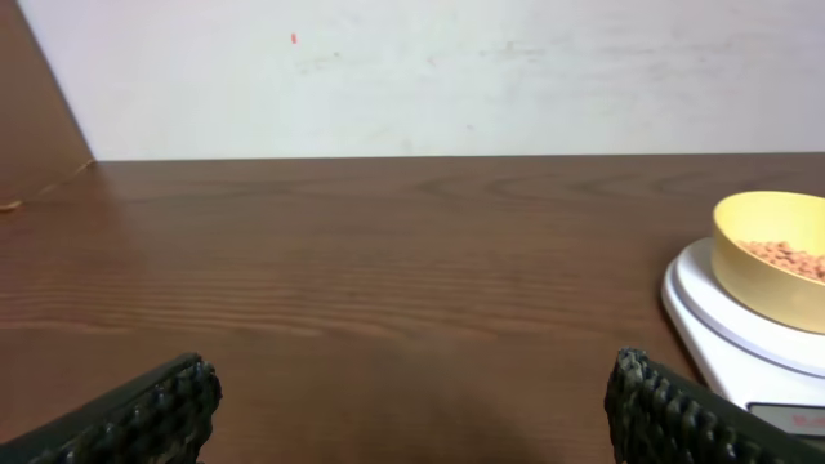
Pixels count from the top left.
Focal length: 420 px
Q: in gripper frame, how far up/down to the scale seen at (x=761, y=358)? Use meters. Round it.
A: Move the gripper 0.11 meters down.
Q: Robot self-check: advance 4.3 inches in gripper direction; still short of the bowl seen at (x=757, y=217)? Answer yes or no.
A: Yes
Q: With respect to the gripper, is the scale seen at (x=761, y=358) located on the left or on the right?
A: right
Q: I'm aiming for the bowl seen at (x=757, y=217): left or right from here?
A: The bowl seen at (x=757, y=217)? right.
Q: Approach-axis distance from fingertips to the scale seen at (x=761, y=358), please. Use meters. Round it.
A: Approximately 0.13 meters.
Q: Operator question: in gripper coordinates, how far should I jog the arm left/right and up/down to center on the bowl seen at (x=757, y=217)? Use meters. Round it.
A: Go 0.26 meters right and 0.06 meters down.
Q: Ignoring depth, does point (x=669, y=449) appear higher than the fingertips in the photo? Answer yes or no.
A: No.
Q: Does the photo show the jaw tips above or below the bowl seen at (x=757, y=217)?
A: In the photo, the jaw tips are below the bowl seen at (x=757, y=217).
